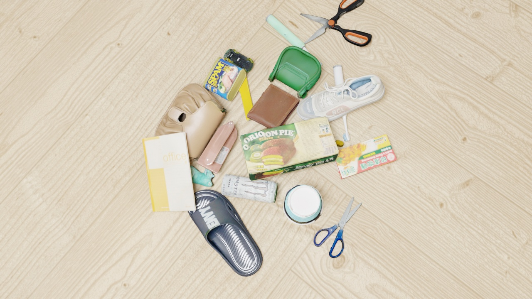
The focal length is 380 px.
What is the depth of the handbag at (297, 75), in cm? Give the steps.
Edges: (278, 58), (317, 81)
Actual span across the view ~ 12.8 cm
Span in pixels = sqrt((317 - 278)**2 + (81 - 58)**2) = 45 px
Distance from the camera = focal length * actual span / span in pixels = 380 * 12.8 / 45 = 108.1 cm
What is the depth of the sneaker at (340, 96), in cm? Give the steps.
Edges: (299, 116), (380, 79)
Actual span across the view ~ 23.7 cm
Span in pixels = sqrt((380 - 299)**2 + (116 - 79)**2) = 89 px
Distance from the camera = focal length * actual span / span in pixels = 380 * 23.7 / 89 = 101.2 cm
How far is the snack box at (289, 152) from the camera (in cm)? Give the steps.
Edges: (244, 158), (333, 136)
Actual span across the view ~ 24.1 cm
Span in pixels = sqrt((333 - 244)**2 + (158 - 136)**2) = 92 px
Distance from the camera = focal length * actual span / span in pixels = 380 * 24.1 / 92 = 99.5 cm
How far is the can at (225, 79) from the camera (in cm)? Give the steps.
Edges: (232, 63), (216, 94)
Actual span across the view ~ 9.9 cm
Span in pixels = sqrt((232 - 216)**2 + (94 - 63)**2) = 35 px
Distance from the camera = focal length * actual span / span in pixels = 380 * 9.9 / 35 = 107.5 cm
